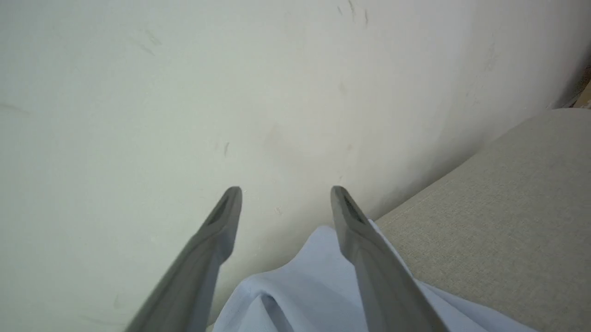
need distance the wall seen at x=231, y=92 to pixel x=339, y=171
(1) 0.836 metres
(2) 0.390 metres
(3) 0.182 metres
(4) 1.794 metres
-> 3
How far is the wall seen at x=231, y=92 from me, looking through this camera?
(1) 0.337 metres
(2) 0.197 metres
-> 2
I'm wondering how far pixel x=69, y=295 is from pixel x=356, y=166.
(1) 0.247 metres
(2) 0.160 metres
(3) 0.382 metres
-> 3
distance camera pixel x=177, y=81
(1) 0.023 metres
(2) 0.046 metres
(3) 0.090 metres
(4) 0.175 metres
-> 4
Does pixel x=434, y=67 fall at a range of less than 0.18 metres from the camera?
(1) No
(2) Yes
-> 1
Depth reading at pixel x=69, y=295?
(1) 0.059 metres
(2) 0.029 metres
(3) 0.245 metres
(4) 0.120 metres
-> 3
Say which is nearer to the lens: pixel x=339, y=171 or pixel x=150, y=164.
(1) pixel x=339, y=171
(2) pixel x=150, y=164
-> 2
